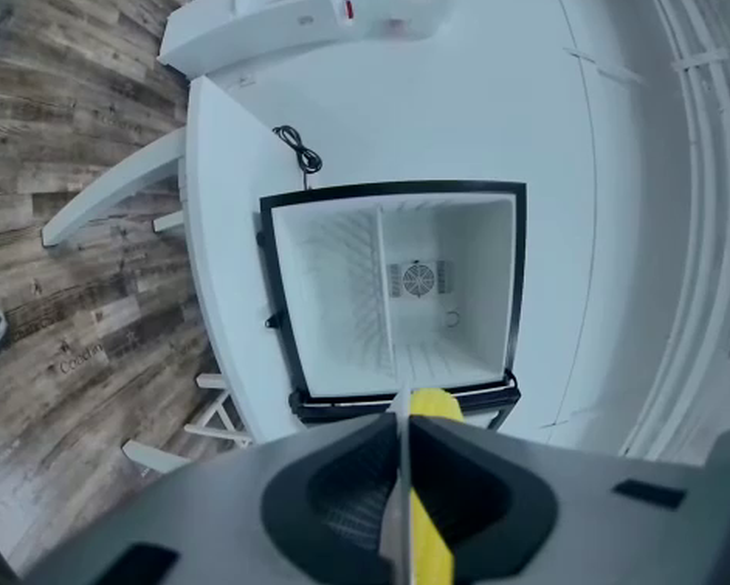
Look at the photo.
Query: What's the camera depth reading for the spot at (x=543, y=162)?
A) 0.364 metres
B) 0.814 metres
C) 0.544 metres
Result: B
Query: What's the camera depth reading for the spot at (x=203, y=353)?
A) 0.605 metres
B) 1.043 metres
C) 1.798 metres
D) 3.099 metres
Result: B
Query: What's the camera depth reading for the spot at (x=307, y=329)?
A) 0.461 metres
B) 0.761 metres
C) 1.255 metres
Result: A
Query: What's the camera depth reading for the spot at (x=589, y=405)?
A) 1.915 metres
B) 1.141 metres
Result: B
Query: What's the camera depth reading for the spot at (x=303, y=261)?
A) 0.663 metres
B) 0.465 metres
Result: B
